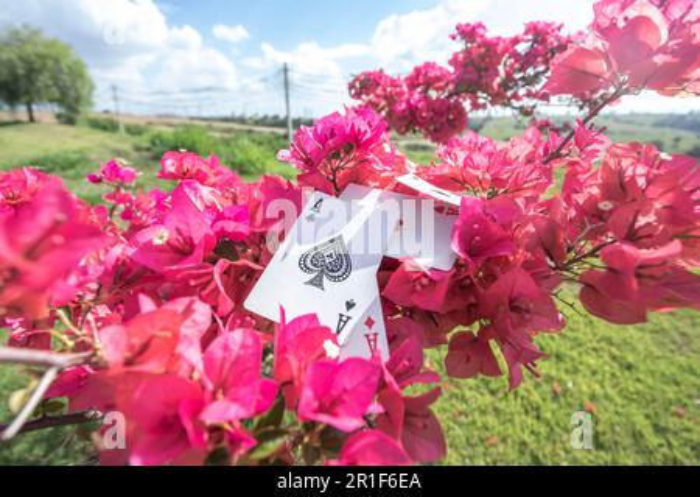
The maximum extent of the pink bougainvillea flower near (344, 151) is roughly 8 centimeters.
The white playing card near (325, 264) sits 29 centimeters from the camera.
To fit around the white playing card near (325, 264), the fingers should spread 6 centimeters.
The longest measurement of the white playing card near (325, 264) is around 10 centimeters.
